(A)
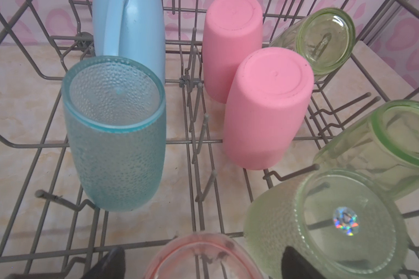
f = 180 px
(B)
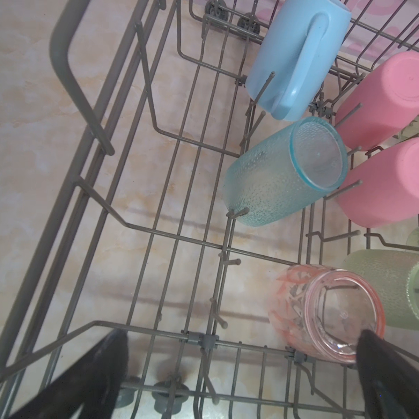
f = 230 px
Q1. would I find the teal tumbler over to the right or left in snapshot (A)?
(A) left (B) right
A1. (A)

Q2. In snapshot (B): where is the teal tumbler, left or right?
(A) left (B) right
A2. (B)

